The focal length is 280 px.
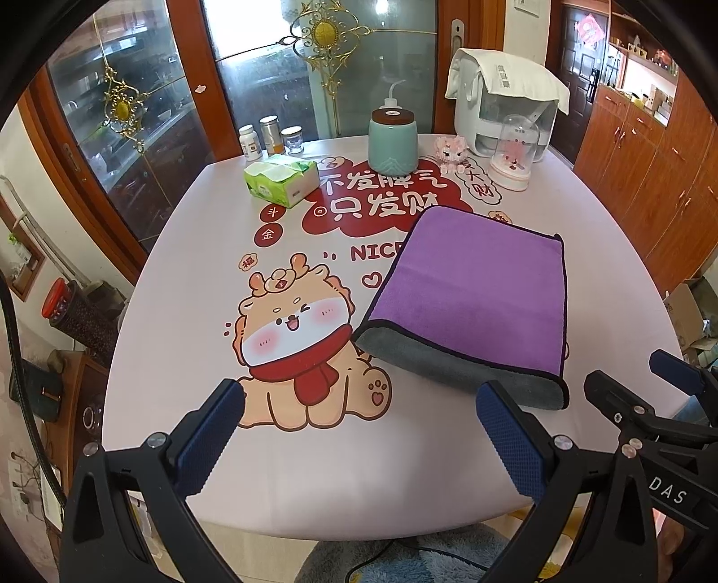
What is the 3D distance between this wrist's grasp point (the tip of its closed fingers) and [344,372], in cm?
21.0

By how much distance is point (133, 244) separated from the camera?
0.97 m

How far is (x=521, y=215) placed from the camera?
1.551 ft

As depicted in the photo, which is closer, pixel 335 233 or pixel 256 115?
pixel 335 233

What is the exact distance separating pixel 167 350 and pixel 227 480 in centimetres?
22.9

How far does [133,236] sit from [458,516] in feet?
4.77

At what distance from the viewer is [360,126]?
28.30 inches

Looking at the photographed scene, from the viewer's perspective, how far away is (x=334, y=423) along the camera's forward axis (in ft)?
0.99

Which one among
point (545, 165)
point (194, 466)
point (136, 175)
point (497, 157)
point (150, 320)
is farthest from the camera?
point (136, 175)

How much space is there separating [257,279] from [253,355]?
0.13m

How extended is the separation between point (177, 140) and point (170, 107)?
31.7 centimetres

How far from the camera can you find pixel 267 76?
1.756 feet

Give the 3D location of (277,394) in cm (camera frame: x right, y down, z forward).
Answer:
(-9.9, 11.3, 32.3)

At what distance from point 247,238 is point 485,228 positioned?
17.27 inches

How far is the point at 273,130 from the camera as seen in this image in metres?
0.60

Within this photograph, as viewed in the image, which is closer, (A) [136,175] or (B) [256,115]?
(B) [256,115]

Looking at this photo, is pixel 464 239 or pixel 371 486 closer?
pixel 371 486

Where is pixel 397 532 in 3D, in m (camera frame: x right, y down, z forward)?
(0.045, 0.252, 0.224)

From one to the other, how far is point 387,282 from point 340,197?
0.23 metres

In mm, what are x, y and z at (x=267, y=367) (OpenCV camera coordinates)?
(-117, 83, 343)

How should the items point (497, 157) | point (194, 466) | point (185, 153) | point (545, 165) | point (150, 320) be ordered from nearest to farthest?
point (194, 466) < point (150, 320) < point (497, 157) < point (545, 165) < point (185, 153)

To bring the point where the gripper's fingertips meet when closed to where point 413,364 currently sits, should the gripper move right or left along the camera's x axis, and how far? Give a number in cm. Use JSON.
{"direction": "right", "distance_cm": 6.7}

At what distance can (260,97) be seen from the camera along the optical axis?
58.8 cm

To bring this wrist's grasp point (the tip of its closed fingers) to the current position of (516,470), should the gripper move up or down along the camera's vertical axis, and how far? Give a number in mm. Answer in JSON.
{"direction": "down", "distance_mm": 21}

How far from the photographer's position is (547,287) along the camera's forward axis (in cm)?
37.2

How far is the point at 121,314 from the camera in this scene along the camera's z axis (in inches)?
45.07

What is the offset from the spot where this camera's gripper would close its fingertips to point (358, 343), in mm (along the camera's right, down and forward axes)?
(3, 12, 198)
